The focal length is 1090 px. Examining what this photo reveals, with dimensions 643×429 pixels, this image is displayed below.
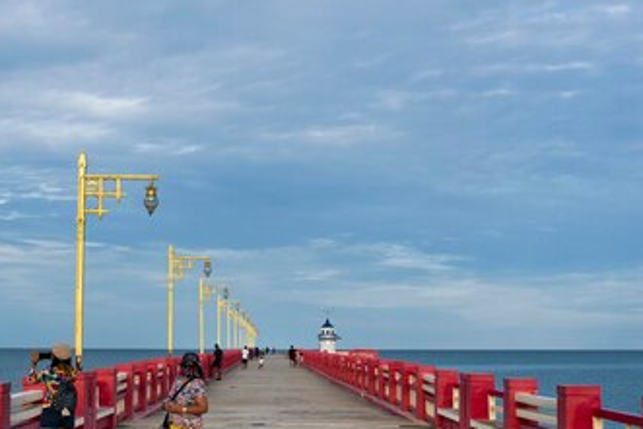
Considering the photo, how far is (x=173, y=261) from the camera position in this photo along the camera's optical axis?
2042 inches

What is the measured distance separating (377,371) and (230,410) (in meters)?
5.53

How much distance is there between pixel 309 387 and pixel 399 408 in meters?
18.3

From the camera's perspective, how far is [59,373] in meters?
13.2

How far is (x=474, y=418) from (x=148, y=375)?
11847 mm

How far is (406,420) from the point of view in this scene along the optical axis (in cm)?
2570

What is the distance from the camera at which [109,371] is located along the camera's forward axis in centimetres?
2224

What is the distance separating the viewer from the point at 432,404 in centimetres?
2372

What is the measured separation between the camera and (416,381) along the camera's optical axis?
25351 mm

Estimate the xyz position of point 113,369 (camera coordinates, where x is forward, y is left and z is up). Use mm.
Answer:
(22350, 4326, -3244)

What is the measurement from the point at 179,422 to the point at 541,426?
20.4 ft

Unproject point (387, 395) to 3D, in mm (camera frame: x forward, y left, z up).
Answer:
(30917, -1865, -5144)

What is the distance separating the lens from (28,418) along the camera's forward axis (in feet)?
50.0

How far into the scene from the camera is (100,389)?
846 inches

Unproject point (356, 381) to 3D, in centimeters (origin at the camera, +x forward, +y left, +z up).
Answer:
(4062, -129, -626)

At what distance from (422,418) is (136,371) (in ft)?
23.1

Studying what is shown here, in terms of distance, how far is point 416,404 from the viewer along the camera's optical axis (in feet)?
83.6

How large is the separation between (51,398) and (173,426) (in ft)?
7.05
